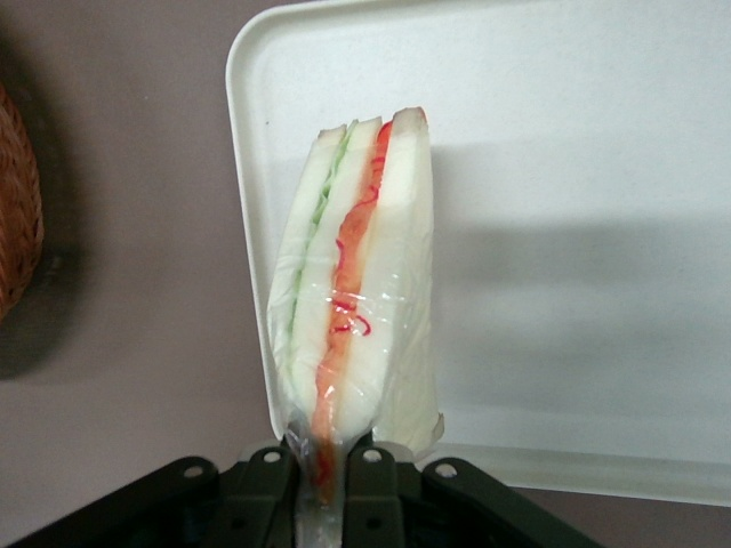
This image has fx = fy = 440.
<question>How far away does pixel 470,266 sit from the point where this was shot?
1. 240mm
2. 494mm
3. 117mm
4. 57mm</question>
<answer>1. 240mm</answer>
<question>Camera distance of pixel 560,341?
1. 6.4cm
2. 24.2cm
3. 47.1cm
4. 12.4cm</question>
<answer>2. 24.2cm</answer>
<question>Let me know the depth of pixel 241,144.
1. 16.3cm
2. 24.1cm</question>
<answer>2. 24.1cm</answer>
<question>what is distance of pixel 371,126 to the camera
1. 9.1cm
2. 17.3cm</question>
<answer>2. 17.3cm</answer>
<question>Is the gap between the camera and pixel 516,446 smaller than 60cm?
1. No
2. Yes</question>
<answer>2. Yes</answer>
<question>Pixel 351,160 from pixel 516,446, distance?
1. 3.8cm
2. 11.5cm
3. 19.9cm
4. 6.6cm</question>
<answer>3. 19.9cm</answer>
